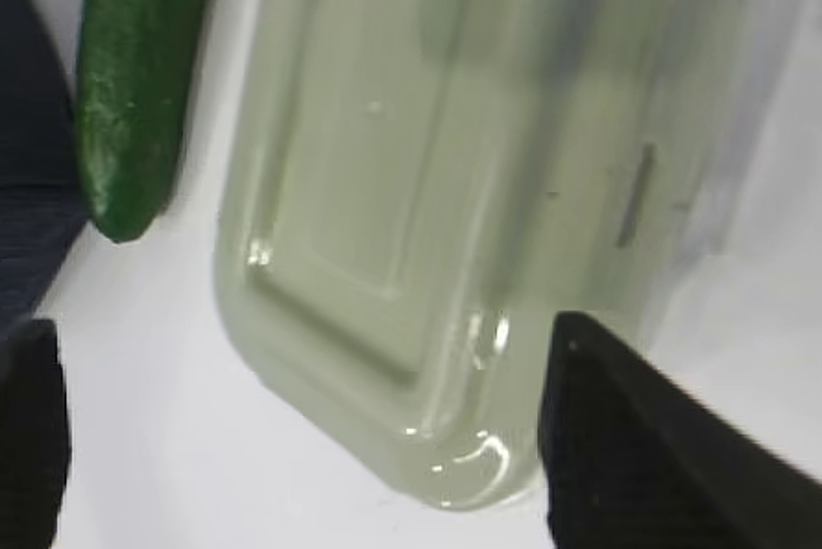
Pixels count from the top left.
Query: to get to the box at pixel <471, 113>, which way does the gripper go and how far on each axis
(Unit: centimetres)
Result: Right by 3.3 cm, up by 1.8 cm, forward by 5.5 cm
